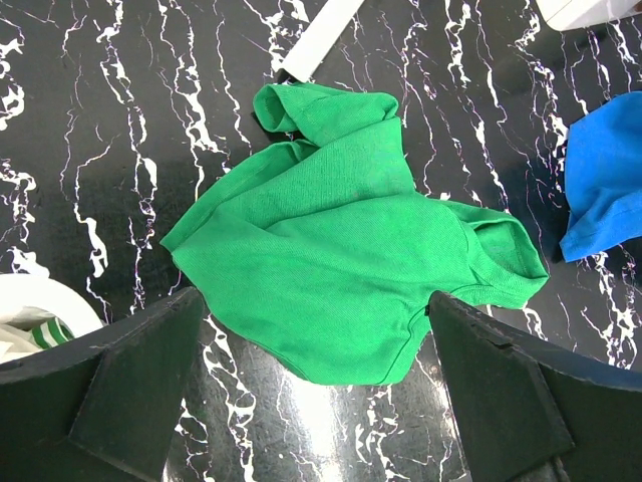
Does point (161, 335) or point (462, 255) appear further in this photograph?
point (462, 255)

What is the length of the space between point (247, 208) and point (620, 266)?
477mm

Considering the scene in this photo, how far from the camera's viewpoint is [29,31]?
13.72 inches

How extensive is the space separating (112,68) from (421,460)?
48.3 cm

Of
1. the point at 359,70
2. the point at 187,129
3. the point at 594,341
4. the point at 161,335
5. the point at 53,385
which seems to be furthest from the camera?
the point at 594,341

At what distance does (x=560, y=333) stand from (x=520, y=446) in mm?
446

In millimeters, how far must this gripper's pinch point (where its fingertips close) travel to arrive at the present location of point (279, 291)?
181

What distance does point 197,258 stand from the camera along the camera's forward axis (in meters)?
0.30

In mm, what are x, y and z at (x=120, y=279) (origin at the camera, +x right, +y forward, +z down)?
(-176, 339, 30)

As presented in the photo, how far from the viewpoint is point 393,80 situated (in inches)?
17.50

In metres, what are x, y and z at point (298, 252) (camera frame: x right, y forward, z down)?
(-0.019, 0.312, 0.006)

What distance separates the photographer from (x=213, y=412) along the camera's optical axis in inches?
13.54

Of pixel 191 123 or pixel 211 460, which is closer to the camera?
pixel 211 460

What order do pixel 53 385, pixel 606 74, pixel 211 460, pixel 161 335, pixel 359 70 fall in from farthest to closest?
pixel 606 74 > pixel 359 70 > pixel 211 460 > pixel 161 335 > pixel 53 385

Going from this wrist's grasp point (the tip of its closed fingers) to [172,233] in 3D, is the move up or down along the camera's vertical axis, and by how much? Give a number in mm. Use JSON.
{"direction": "up", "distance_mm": 29}

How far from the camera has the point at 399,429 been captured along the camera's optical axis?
1.271 ft

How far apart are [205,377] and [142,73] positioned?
289mm

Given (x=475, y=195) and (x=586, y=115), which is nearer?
(x=475, y=195)

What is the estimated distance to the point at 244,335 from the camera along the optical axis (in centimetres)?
33.4

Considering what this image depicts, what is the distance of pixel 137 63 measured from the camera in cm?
37.0

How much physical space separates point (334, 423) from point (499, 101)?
419 millimetres

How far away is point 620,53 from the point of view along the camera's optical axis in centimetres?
55.4

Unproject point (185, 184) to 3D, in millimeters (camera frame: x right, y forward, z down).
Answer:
(-129, 366, -57)

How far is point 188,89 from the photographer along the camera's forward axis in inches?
14.93

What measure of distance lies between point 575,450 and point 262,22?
1.479 feet

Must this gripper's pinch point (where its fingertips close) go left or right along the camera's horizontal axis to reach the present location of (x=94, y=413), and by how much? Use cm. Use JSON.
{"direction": "left", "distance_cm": 4.4}

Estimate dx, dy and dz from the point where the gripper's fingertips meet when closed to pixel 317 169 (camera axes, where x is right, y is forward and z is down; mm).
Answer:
(-3, 204, -87)
